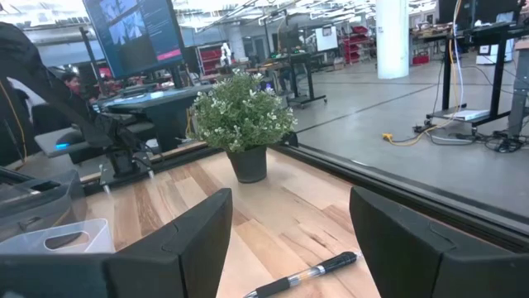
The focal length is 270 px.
Input: Calculate the tool-frame translation, excluding approach, that aligns the gripper with the black pen at column 306, row 276. [inches] A rough figure will do.
Output: Right by 1 inch / down by 7 inches
Input: Is the black pen at column 306, row 276 beyond where the jaws end up after a 9 inches advance along their pointing direction? Return a boolean.
Output: False
